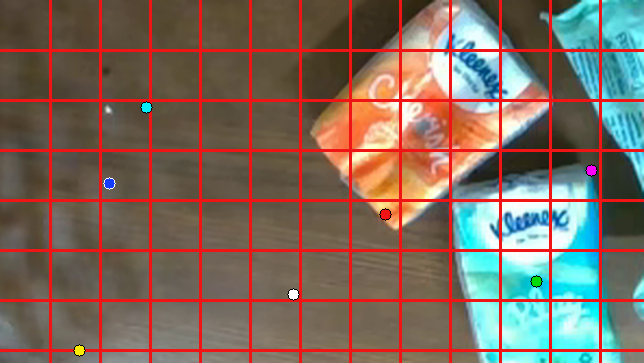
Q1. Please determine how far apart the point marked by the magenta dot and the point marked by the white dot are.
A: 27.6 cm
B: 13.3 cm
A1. B

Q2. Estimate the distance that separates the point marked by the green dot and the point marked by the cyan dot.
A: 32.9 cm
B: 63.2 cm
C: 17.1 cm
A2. C

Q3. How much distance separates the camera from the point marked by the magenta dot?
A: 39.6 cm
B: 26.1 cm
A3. B

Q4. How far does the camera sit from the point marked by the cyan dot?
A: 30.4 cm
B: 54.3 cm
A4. A

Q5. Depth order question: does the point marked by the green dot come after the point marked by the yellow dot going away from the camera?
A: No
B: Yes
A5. A

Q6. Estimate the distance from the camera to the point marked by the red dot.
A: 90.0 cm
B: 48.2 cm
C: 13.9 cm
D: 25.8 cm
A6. D

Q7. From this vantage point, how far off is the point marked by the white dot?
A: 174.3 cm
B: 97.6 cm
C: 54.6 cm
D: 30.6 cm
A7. D

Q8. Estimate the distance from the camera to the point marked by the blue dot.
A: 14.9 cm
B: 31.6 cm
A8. B

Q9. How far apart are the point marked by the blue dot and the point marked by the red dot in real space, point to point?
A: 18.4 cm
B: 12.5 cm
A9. B

